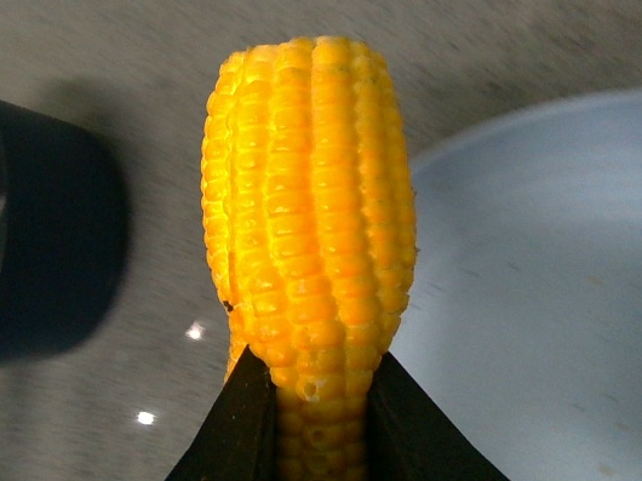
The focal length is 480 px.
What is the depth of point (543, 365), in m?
0.161
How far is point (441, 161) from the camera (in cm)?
16.2
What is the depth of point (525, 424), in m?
0.162
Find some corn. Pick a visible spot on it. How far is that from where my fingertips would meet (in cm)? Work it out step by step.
Where the fingertips would meet: at (296, 337), depth ≈ 10.0 cm
Corn: at (308, 198), depth ≈ 7.9 cm
Ahead = object depth - fingertip depth = 7.9 - 10.0 = -2.1 cm
Right of the fingertips ≈ 0.0 cm
Down from the fingertips ≈ -2.8 cm
Distance = √(ahead² + right² + down²) = √((-2.1)² + 0.0² + (-2.8)²) = 3.5 cm
